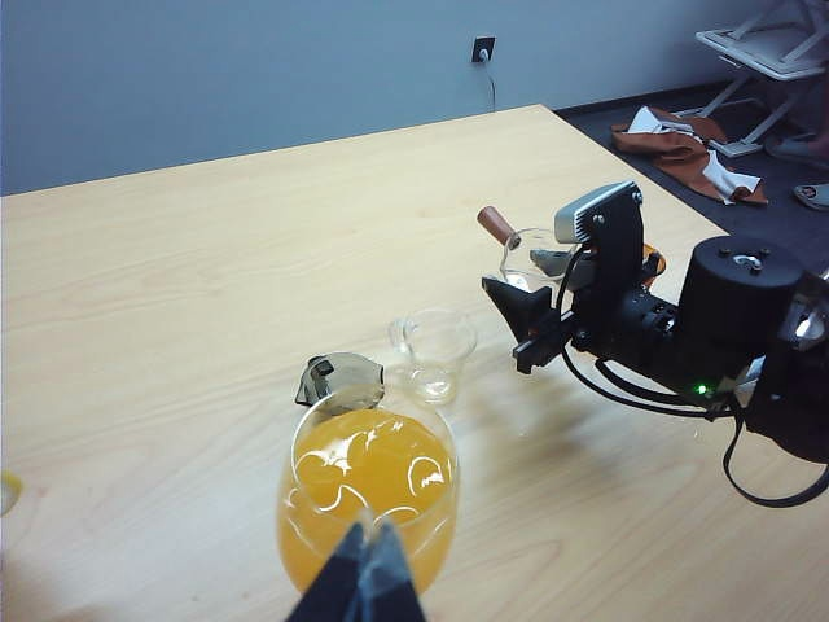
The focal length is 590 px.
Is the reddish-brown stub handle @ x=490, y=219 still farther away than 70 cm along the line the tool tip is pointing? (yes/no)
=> No
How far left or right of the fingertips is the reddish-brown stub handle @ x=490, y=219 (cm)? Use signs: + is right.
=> 6.2
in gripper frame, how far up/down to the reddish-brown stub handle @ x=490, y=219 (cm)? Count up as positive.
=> -10.0
